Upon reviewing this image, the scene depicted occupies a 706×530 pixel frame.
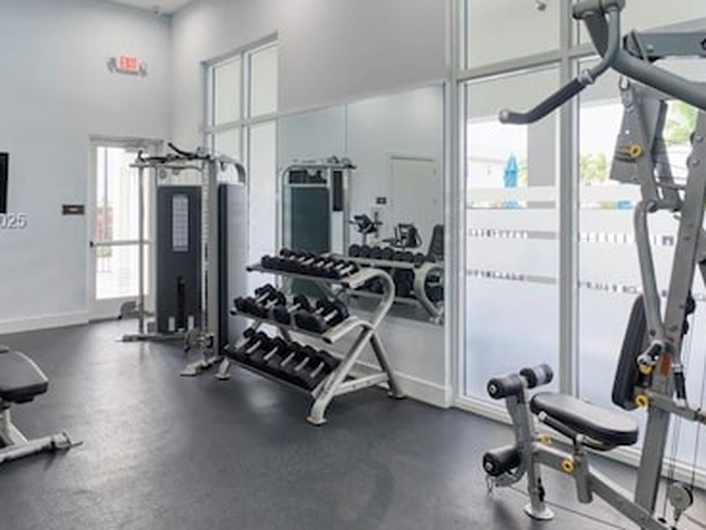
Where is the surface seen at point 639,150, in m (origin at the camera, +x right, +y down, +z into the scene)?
(1.07, -0.42, 2.08)

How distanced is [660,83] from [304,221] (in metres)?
4.61

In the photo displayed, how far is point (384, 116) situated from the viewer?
4.49m

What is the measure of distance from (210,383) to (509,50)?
3.39 m

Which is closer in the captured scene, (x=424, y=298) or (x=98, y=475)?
(x=98, y=475)

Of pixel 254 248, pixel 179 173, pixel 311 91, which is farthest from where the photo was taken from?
pixel 179 173

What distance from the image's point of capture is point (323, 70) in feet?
16.4

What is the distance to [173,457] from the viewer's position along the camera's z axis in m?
3.45

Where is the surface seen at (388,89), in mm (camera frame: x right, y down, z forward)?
(278, -1340, 4380)

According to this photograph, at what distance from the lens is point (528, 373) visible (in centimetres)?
264

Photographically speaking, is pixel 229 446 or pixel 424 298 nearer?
pixel 229 446

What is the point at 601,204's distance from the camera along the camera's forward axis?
328 cm

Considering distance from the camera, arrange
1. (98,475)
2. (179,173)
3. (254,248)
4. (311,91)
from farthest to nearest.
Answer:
(179,173), (254,248), (311,91), (98,475)

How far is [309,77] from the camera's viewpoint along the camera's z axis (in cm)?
517

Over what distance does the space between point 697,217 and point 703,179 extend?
134 mm

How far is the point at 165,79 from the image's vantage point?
7751mm

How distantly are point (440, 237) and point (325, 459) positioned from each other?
1.68 m

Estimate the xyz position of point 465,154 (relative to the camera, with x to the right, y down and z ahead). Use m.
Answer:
(0.80, -0.78, 4.04)

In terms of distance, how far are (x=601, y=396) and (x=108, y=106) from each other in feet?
21.4

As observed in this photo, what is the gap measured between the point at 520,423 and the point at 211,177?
3.68m

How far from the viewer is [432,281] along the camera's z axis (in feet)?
13.8

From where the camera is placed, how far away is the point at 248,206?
593 centimetres

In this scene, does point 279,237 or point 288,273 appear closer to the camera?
point 288,273
